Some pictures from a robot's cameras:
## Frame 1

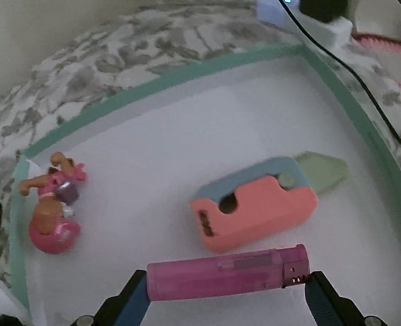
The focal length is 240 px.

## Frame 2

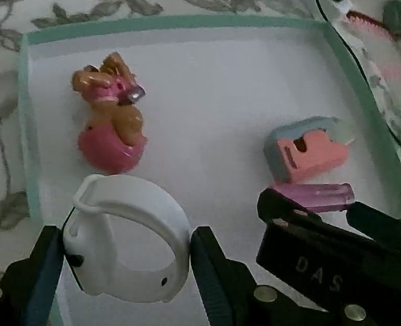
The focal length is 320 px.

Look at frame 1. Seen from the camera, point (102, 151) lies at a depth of 20.6 centimetres.
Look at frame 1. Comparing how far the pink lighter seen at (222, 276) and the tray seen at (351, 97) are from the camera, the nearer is the pink lighter.
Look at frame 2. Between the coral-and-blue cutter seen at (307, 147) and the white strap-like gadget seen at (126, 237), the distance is 14.5 centimetres.
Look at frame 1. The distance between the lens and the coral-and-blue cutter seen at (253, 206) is 13.0 centimetres.
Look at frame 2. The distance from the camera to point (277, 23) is 27.9 centimetres.
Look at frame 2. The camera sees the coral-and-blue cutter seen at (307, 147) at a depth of 23.2 centimetres.
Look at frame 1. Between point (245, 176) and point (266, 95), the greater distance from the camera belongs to point (266, 95).
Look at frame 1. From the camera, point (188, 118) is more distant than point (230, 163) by 2.9 centimetres.
